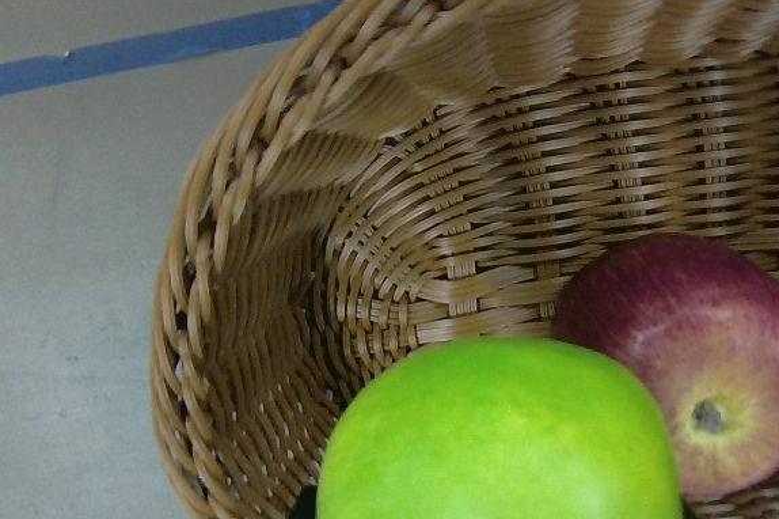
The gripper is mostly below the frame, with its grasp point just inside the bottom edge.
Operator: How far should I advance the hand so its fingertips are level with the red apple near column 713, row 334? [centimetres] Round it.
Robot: 2cm
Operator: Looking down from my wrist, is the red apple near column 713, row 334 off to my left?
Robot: No
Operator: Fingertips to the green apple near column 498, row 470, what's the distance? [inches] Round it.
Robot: 2in
